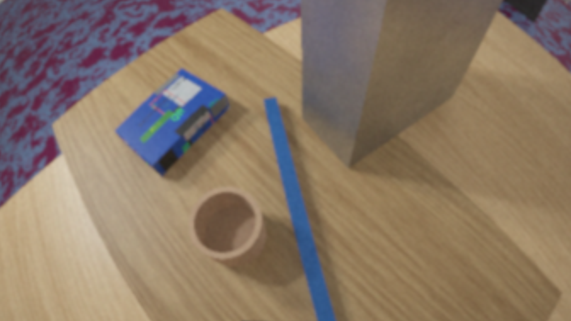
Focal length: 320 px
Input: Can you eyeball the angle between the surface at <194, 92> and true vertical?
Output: 90 degrees
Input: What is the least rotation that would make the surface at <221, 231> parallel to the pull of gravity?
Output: 90 degrees
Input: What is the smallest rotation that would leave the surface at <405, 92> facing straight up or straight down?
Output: 90 degrees
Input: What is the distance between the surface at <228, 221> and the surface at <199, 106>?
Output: 11.0 centimetres
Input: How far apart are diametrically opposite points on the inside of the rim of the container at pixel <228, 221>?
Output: 4.4 centimetres
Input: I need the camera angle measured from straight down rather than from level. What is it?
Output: 30 degrees
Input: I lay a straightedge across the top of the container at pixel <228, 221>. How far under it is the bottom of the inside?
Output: 2.6 centimetres
